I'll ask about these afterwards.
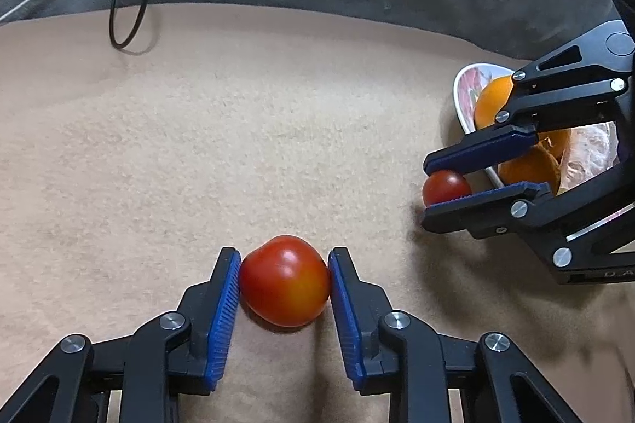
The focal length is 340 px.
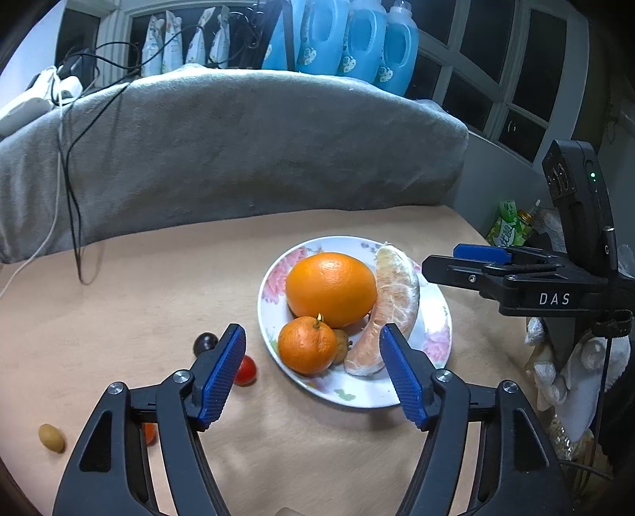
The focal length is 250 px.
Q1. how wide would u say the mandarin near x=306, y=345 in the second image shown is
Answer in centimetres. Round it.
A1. 4cm

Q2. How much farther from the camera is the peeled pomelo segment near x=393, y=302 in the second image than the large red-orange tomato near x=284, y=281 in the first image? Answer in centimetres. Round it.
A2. 8cm

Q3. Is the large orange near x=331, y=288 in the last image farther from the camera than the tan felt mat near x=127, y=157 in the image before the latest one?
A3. yes

